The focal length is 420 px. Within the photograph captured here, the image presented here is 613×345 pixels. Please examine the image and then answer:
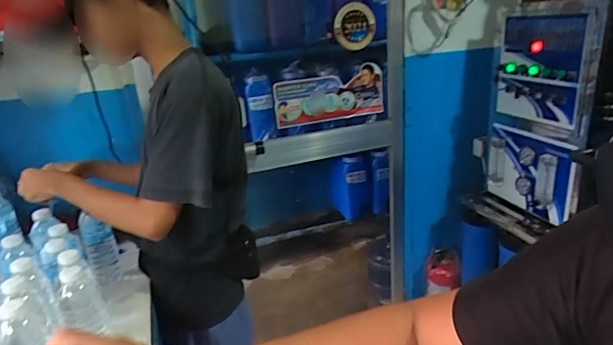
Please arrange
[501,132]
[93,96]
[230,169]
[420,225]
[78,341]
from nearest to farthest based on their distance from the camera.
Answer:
[78,341]
[230,169]
[93,96]
[501,132]
[420,225]

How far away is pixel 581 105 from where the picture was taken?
1200 millimetres

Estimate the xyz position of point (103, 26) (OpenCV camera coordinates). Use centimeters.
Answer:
(-44.2, -31.8, 93.1)

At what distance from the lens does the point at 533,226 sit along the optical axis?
142.9 cm

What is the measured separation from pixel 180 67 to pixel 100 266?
1.726ft

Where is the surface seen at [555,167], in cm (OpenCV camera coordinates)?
(76.1, -1.7, 128.6)

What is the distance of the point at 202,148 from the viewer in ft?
2.802

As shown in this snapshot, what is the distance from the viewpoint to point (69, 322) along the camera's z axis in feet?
2.456

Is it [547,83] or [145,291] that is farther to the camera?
[547,83]

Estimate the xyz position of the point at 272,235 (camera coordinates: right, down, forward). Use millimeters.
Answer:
(-204, 375, 2540)

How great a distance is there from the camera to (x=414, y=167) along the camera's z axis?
1.700 metres

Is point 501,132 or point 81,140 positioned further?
point 501,132

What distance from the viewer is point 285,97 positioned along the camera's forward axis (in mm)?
1377

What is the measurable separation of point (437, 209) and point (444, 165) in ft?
0.681

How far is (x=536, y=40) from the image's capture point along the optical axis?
1280 millimetres

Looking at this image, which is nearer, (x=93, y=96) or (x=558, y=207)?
(x=93, y=96)

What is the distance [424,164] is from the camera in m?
1.708

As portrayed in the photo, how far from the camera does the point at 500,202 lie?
1.570 metres

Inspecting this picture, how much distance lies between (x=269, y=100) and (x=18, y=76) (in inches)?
50.42

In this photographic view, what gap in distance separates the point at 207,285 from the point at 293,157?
1.886ft

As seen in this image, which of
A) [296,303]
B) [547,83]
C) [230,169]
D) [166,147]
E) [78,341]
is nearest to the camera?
[78,341]

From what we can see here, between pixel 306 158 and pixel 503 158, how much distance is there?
2.304 feet

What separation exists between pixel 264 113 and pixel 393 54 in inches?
37.17
